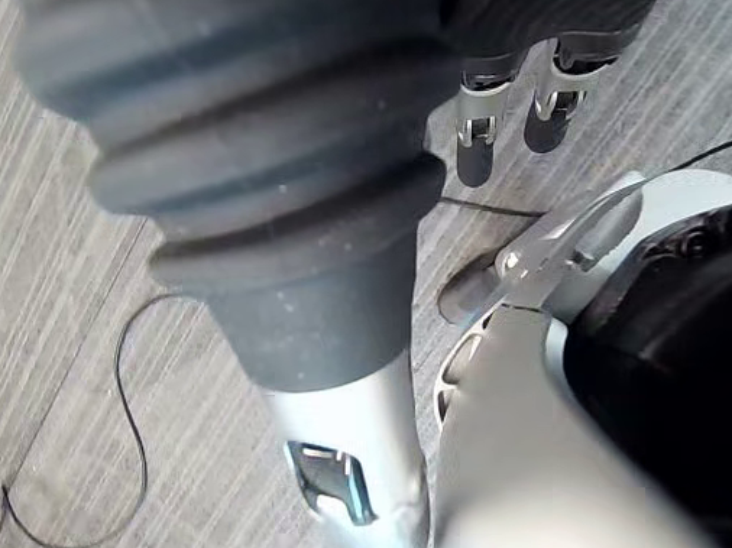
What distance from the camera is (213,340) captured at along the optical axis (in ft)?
2.127

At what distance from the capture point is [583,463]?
7.3 cm

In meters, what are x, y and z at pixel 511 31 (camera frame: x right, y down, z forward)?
(0.031, -0.052, 0.097)

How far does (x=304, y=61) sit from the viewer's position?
5.2 centimetres

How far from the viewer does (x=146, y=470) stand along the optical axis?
67.2 cm

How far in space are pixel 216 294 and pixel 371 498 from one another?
0.047 m

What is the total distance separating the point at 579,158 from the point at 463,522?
1.757ft

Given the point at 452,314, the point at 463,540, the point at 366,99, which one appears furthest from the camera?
the point at 452,314

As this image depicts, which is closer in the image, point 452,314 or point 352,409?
point 352,409

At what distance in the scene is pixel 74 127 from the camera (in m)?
0.639

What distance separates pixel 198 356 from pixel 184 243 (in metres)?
0.646

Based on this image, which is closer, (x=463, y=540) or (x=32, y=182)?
(x=463, y=540)

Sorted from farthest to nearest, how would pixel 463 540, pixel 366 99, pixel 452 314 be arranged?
1. pixel 452 314
2. pixel 463 540
3. pixel 366 99

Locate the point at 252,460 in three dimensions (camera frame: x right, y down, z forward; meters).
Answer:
(-0.175, 0.288, 0.657)

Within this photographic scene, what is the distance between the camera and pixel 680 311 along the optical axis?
13.9cm

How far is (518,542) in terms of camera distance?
0.071m

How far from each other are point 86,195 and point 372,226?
2.388ft

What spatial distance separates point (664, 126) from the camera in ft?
1.693

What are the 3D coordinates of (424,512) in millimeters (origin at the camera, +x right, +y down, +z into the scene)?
(12, 51, 91)

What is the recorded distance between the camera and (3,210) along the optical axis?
0.659 m

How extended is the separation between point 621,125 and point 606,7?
50.3cm

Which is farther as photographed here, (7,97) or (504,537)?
(7,97)

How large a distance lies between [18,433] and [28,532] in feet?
0.582
